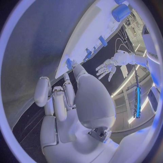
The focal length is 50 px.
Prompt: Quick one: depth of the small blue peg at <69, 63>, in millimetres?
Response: ~130 mm

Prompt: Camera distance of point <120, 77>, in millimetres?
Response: ~1008 mm

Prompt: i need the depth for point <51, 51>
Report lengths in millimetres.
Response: ~69 mm

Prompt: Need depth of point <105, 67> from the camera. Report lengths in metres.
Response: ~0.33 m

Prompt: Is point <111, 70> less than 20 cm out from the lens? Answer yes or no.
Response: No

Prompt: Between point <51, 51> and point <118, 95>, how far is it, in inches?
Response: ~147 in

